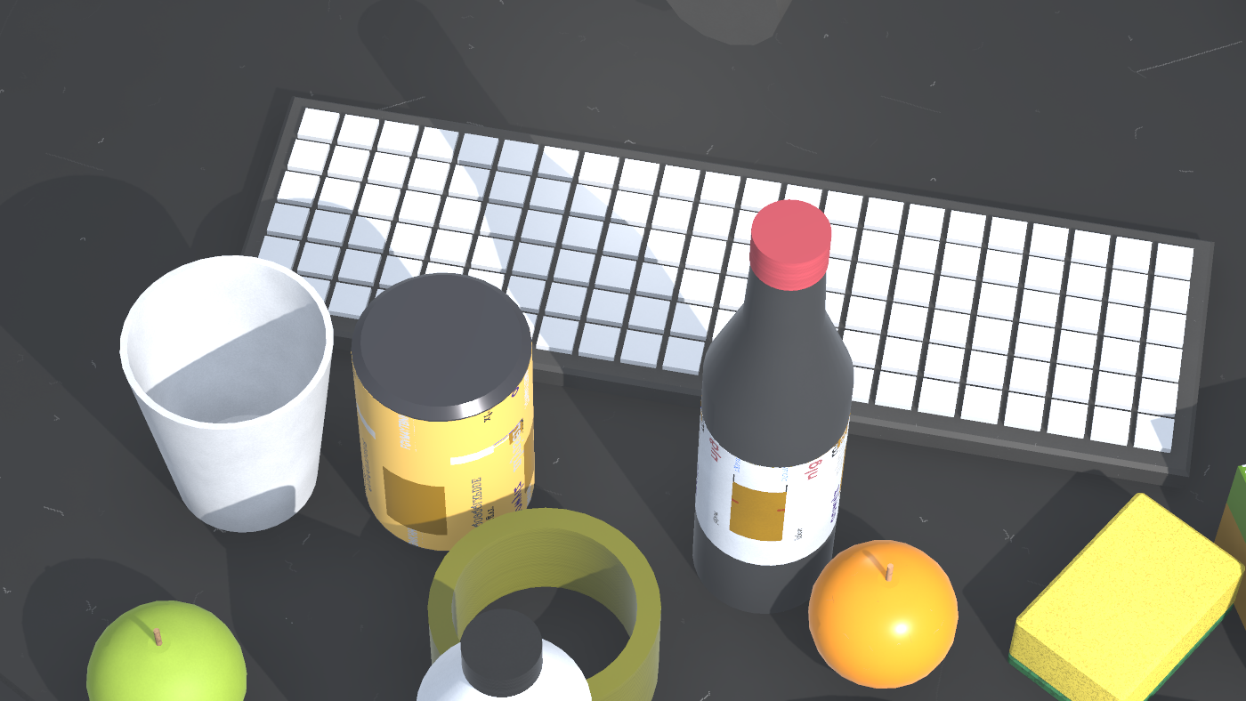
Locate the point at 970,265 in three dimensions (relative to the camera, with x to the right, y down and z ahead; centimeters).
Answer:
(15.7, -3.8, 145.6)

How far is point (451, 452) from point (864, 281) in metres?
0.23

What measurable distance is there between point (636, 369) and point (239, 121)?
0.788ft

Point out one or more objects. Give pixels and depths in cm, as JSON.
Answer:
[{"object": "bottle", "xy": [773, 423], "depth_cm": 125.4}, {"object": "keyboard", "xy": [673, 268], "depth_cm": 145.3}]

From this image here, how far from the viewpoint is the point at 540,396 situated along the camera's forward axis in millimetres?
1433

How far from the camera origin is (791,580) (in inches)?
53.20

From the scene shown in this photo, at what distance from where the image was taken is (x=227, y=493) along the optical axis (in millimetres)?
1355

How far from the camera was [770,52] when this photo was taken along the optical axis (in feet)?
5.08

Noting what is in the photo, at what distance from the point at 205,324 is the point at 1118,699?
414 mm

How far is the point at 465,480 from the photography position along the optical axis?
1337mm

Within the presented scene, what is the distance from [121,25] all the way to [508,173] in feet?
0.70

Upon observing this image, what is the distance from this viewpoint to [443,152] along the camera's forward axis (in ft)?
4.89

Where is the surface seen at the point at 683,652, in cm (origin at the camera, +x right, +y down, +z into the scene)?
(2.6, 12.8, 135.9)

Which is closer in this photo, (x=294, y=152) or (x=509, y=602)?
(x=509, y=602)

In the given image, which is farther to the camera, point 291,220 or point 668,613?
point 291,220

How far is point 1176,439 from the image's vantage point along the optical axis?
55.39 inches

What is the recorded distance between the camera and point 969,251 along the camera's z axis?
57.49 inches

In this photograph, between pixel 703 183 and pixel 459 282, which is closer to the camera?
pixel 459 282
